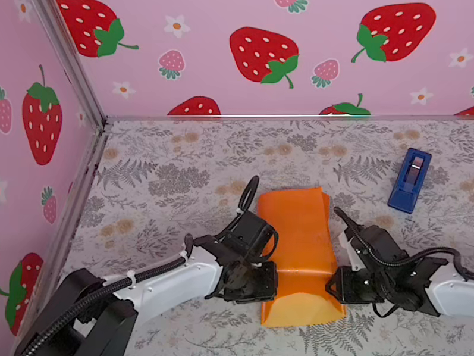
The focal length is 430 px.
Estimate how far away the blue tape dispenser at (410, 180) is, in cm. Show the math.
Actual size ≈ 15.9 cm
Edges: (399, 210), (421, 150)
Apparent size = √((421 − 399)² + (210 − 150)²) = 64 px
Depth = focal length × actual size / apparent size = 430 × 15.9 / 64 = 106.8 cm
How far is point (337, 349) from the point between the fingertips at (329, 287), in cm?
11.7
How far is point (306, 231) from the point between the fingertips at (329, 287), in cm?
12.2
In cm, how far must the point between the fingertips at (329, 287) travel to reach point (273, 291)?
15.4
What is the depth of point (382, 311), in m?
0.887
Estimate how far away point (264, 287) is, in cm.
79.5
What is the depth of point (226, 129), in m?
1.220
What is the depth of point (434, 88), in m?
1.209
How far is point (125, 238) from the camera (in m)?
0.998
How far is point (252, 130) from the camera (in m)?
1.220
